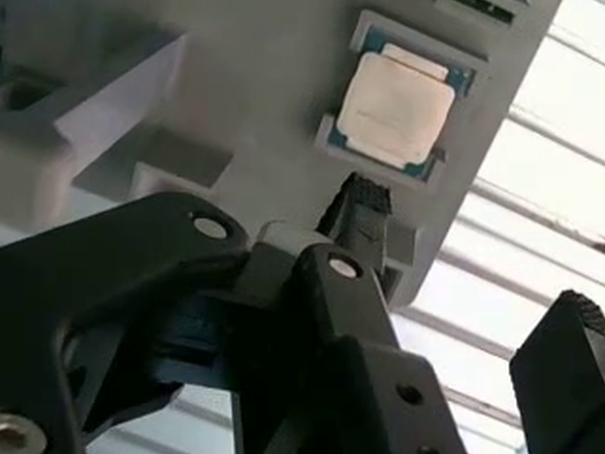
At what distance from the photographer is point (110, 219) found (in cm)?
10.6

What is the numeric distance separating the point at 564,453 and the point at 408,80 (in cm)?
21.9

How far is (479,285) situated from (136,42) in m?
0.198

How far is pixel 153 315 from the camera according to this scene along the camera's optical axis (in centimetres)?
10.4

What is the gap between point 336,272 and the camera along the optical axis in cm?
11.2

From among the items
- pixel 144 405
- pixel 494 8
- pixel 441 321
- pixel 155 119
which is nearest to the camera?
pixel 144 405

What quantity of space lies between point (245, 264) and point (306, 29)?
235 mm

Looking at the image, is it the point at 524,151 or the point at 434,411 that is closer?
the point at 434,411

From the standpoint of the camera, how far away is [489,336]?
0.390 m

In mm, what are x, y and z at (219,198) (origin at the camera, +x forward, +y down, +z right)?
(375, -13, -39)

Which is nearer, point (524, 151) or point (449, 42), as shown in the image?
point (449, 42)

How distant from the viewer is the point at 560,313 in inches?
5.80

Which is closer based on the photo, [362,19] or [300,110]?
[362,19]

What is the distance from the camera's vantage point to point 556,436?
127mm

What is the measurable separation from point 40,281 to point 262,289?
0.033 m

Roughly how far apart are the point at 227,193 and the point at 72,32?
0.095m

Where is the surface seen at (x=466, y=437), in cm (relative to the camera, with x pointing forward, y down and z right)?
(42.2, 12.4, 9.6)

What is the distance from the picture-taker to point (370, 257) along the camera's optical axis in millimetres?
128

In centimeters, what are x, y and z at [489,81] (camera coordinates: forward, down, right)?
(32.6, -6.3, 8.2)

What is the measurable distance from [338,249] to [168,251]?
2.8cm

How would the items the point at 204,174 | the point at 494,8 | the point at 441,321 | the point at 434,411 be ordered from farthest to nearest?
the point at 441,321 → the point at 204,174 → the point at 494,8 → the point at 434,411

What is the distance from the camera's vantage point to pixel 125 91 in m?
0.295

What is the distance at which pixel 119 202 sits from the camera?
387 millimetres
